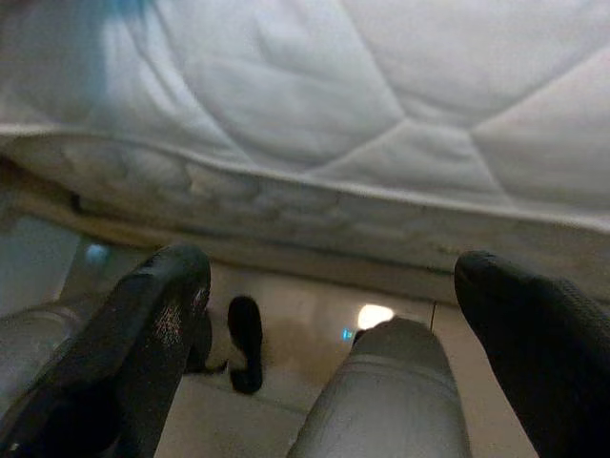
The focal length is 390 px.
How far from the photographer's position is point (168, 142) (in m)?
0.294

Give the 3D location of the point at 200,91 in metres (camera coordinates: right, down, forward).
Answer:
(-0.070, -0.088, 0.251)

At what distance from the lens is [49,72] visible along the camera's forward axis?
27.2 centimetres

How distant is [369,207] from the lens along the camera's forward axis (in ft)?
0.992

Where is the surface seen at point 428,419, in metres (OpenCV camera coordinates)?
(0.055, 0.087, 0.172)

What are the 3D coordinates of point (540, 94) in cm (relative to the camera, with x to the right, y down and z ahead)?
(11.9, -6.6, 19.4)

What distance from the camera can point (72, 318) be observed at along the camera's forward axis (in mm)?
287

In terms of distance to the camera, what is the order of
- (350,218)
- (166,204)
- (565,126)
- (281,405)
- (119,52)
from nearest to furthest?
(565,126) < (119,52) < (350,218) < (166,204) < (281,405)

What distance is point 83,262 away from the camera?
2.701 ft

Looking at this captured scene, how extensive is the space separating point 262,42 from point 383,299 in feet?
1.843

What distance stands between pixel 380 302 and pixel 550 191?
50.4 cm

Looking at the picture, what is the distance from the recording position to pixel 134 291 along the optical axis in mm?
70

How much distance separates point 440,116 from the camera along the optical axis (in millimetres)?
213

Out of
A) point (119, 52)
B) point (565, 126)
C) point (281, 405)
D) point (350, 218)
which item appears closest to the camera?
point (565, 126)

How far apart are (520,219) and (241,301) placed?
0.584 meters

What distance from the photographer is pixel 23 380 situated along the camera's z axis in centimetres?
23.1

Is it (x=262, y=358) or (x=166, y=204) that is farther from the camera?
(x=262, y=358)

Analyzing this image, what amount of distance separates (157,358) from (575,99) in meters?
0.219

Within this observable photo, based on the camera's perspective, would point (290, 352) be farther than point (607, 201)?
Yes

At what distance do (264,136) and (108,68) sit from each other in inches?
4.77

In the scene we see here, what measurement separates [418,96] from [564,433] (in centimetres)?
18.1

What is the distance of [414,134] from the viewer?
8.84 inches

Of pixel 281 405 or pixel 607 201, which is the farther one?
pixel 281 405
